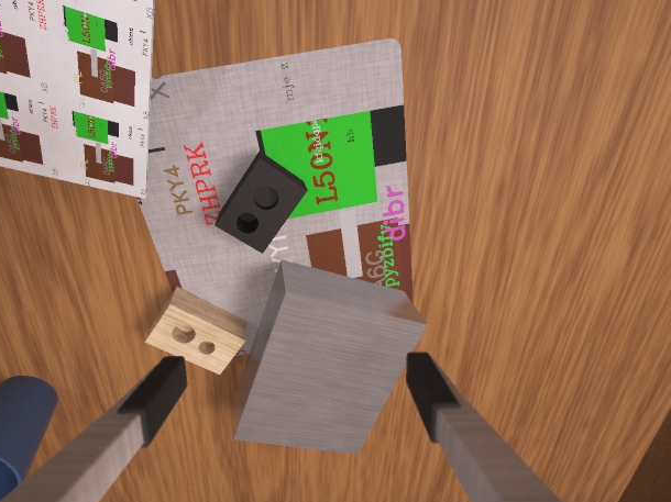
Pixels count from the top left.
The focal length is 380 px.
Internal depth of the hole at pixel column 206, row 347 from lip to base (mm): 19
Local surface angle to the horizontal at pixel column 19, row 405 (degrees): 82
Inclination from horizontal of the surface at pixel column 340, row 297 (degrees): 90
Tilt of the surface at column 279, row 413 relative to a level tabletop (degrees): 0
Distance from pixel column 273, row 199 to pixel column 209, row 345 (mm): 173
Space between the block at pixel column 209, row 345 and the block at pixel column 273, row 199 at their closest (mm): 90
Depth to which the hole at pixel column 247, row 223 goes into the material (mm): 33
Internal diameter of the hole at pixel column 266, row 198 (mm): 21
